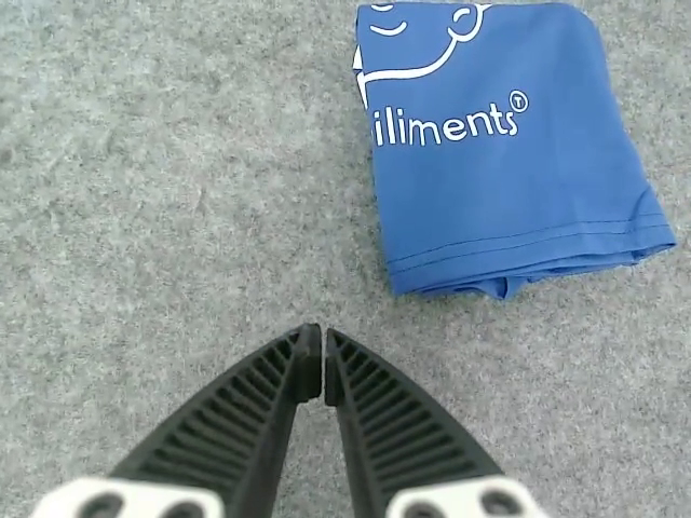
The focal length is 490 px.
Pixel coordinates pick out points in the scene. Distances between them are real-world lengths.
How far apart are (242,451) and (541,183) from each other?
0.217 metres

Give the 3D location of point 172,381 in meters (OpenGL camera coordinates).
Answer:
(-0.086, -0.057, -0.228)

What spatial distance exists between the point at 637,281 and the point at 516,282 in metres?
0.090

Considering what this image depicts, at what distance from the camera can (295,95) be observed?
0.274m

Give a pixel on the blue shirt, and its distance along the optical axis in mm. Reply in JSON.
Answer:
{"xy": [497, 150], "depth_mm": 258}

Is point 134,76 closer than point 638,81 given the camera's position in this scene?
Yes

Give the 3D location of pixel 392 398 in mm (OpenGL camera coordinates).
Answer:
(8, -30, -104)

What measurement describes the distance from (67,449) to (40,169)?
134 millimetres

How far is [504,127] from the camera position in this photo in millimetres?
264

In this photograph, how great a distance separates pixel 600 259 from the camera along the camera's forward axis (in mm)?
249

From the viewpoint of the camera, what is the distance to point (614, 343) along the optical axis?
272 mm

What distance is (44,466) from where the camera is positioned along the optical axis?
0.211 metres

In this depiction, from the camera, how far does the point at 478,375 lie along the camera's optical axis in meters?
0.253

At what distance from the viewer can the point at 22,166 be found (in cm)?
24.0

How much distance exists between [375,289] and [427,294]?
0.089ft

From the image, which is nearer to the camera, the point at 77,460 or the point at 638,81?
the point at 77,460

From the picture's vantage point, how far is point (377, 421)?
97mm
